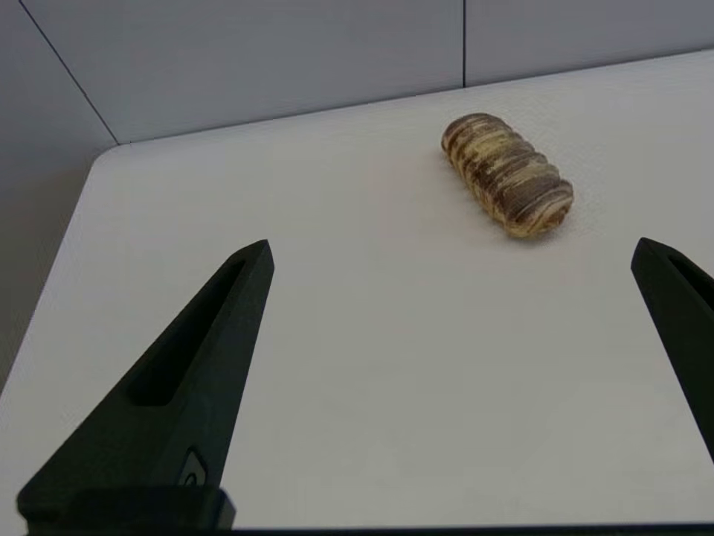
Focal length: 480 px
Q1. Looking at the picture, what's the actual width of the long bread? Answer in a sentence.
A1. The true width of the long bread is 0.067 metres.

Q2. Say the depth of the long bread. Answer in a sentence.
A2. From the lens, the long bread is about 0.407 metres away.

